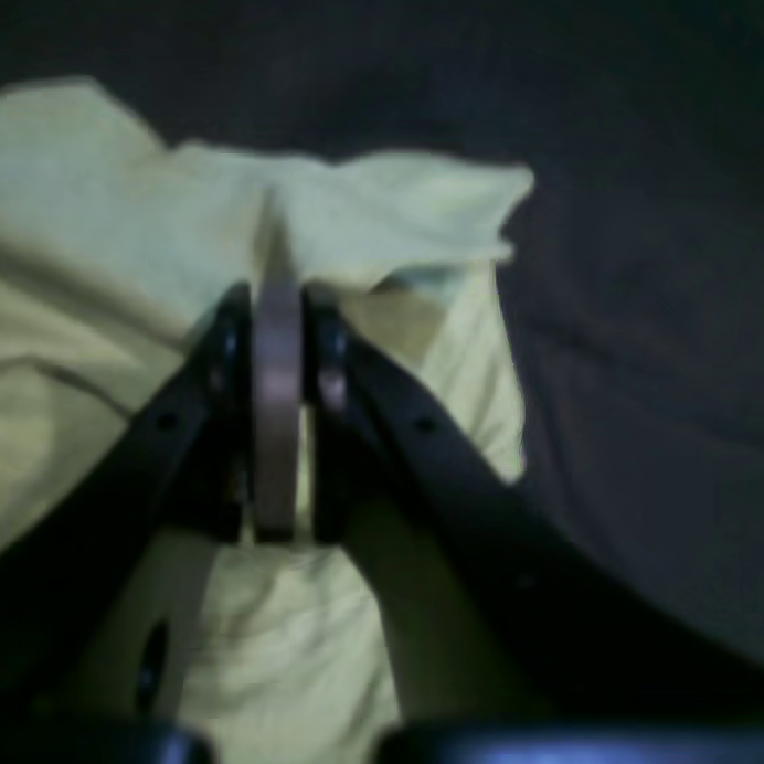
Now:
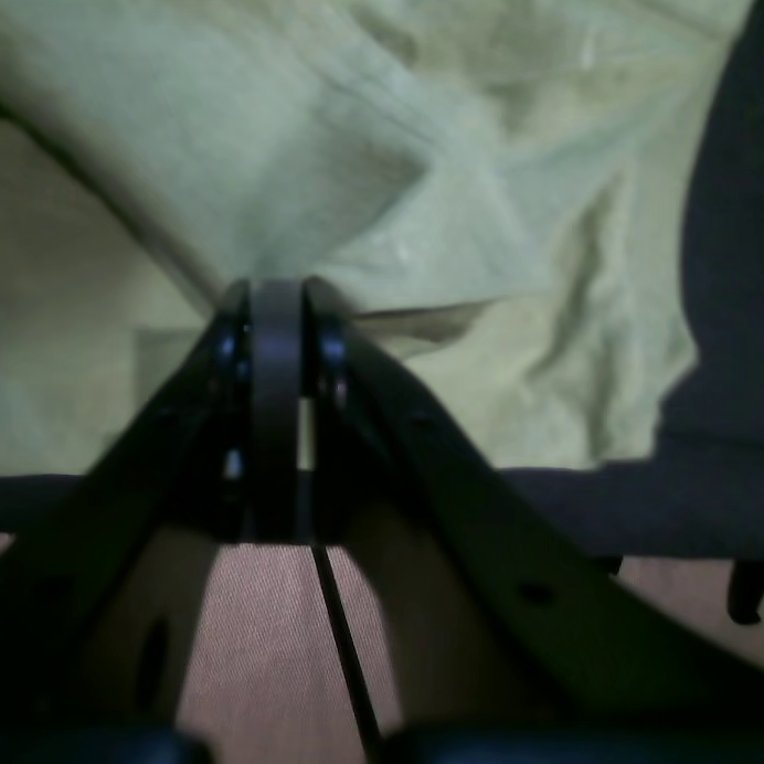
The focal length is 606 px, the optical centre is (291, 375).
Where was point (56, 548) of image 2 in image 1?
on the gripper
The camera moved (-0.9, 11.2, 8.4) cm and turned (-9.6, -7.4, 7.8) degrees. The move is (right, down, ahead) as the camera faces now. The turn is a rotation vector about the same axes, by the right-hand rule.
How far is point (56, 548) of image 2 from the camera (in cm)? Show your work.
Same point in image 1: it moves with the camera, so can't triangulate
Estimated depth ≈ 6.1 cm
